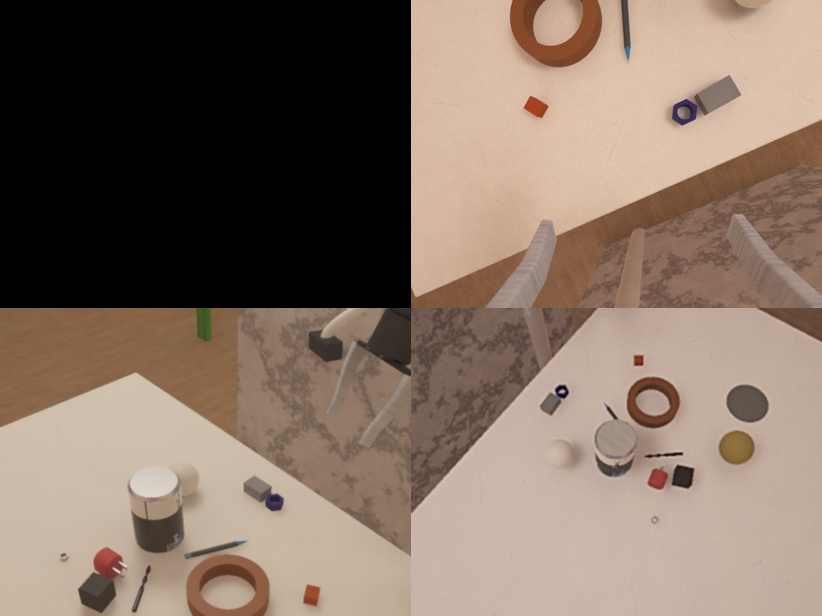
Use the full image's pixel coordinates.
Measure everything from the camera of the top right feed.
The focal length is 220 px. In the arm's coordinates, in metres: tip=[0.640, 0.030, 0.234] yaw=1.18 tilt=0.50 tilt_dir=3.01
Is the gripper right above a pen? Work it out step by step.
Pen: at (626, 27)
Spot straight below the gripper: (647, 181)
Error right in the image ≈ -0.019 m
Error up in the image ≈ 0.187 m
Image right, in the arm's axes = (cos(yaw), sin(yaw)) = (cos(1.18), sin(1.18)) = (0.381, 0.925)
Image up, in the arm's axes = (-sin(yaw), cos(yaw)) = (-0.925, 0.381)
Move = error right × image right + error up × image up = -0.019 × (0.381, 0.925) + 0.187 × (-0.925, 0.381) = (-0.180, 0.054) m
New position = tip + move = (0.640, 0.030) + (-0.180, 0.054) = (0.460, 0.084) m
Length of the move = √((-0.180)² + 0.054²) = 0.188 m
Lined up (within 0.02 m)? 0.188 ≥ 0.02, so no
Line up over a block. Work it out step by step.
Block: at (716, 95)
Spot straight below the gripper: (647, 181)
Error right in the image ≈ 0.078 m
Error up in the image ≈ 0.096 m
Image right, in the arm's axes = (cos(yaw), sin(yaw)) = (cos(1.18), sin(1.18)) = (0.381, 0.925)
Image up, in the arm's axes = (-sin(yaw), cos(yaw)) = (-0.925, 0.381)
Move = error right × image right + error up × image up = 0.078 × (0.381, 0.925) + 0.096 × (-0.925, 0.381) = (-0.059, 0.109) m
New position = tip + move = (0.640, 0.030) + (-0.059, 0.109) = (0.581, 0.139) m
Length of the move = √((-0.059)² + 0.109²) = 0.124 m
Already lined up (within 0.02 m)? 0.124 ≥ 0.02, so no
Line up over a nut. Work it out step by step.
Nut: at (688, 105)
Spot straight below the gripper: (647, 181)
Error right in the image ≈ 0.050 m
Error up in the image ≈ 0.089 m
Image right, in the arm's axes = (cos(yaw), sin(yaw)) = (cos(1.18), sin(1.18)) = (0.381, 0.925)
Image up, in the arm's axes = (-sin(yaw), cos(yaw)) = (-0.925, 0.381)
Move = error right × image right + error up × image up = 0.050 × (0.381, 0.925) + 0.089 × (-0.925, 0.381) = (-0.063, 0.080) m
New position = tip + move = (0.640, 0.030) + (-0.063, 0.080) = (0.577, 0.110) m
Length of the move = √((-0.063)² + 0.080²) = 0.102 m
Already lined up (within 0.02 m)? 0.102 ≥ 0.02, so no
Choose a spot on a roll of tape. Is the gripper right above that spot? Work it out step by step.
Roll of tape: at (564, 50)
Spot straight below the gripper: (647, 181)
Error right in the image ≈ -0.092 m
Error up in the image ≈ 0.160 m
Image right, in the arm's axes = (cos(yaw), sin(yaw)) = (cos(1.18), sin(1.18)) = (0.381, 0.925)
Image up, in the arm's axes = (-sin(yaw), cos(yaw)) = (-0.925, 0.381)
Move = error right × image right + error up × image up = -0.092 × (0.381, 0.925) + 0.160 × (-0.925, 0.381) = (-0.183, -0.024) m
New position = tip + move = (0.640, 0.030) + (-0.183, -0.024) = (0.457, 0.006) m
Length of the move = √((-0.183)² + (-0.024)²) = 0.185 m
Lined up (within 0.02 m)? 0.185 ≥ 0.02, so no
